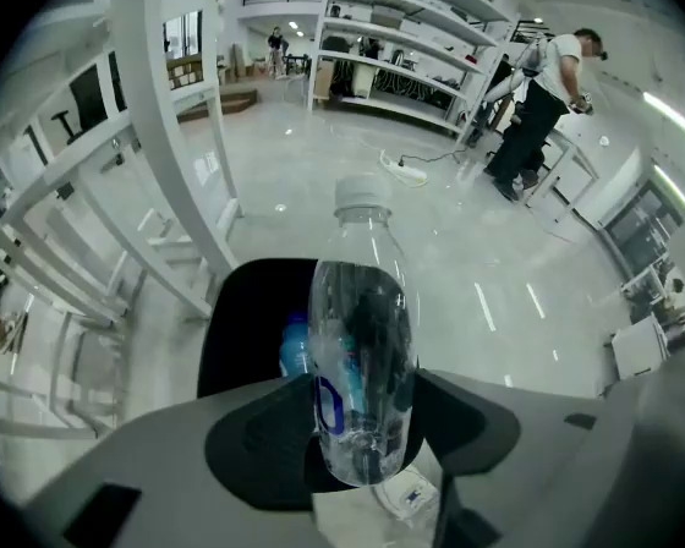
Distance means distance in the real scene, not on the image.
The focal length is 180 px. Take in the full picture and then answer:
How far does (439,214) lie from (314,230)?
1.911 ft

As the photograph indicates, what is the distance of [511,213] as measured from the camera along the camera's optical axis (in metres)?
0.999

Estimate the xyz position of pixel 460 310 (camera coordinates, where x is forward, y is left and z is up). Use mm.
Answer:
(510, -372, -113)

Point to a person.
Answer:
(541, 97)

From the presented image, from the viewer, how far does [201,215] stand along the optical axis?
258 mm

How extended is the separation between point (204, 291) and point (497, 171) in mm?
2337

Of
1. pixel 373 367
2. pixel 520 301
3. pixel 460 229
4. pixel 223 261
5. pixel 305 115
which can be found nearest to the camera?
pixel 373 367

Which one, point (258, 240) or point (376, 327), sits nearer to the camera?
point (376, 327)

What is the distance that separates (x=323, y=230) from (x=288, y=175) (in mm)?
403

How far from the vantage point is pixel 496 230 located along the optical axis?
0.809 meters

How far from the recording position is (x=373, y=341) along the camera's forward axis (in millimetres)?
66

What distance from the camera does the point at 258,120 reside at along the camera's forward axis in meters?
1.323

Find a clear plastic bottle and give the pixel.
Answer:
[361, 374]

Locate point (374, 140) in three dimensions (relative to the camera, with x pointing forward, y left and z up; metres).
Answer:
(1.236, -0.229, 1.036)

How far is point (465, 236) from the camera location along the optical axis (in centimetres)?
71.5

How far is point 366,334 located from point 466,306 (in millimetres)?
606

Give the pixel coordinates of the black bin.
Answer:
[241, 319]

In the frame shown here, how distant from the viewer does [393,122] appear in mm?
1764

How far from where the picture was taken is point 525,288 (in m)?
0.609
